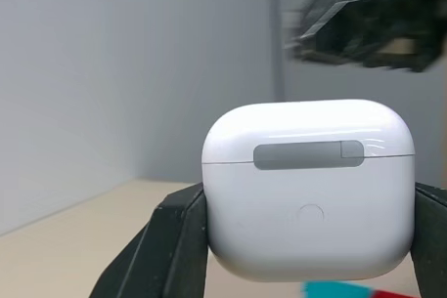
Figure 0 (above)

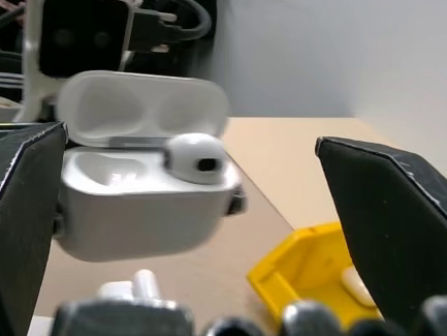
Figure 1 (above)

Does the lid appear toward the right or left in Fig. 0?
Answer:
Right
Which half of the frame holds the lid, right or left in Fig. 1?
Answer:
Left
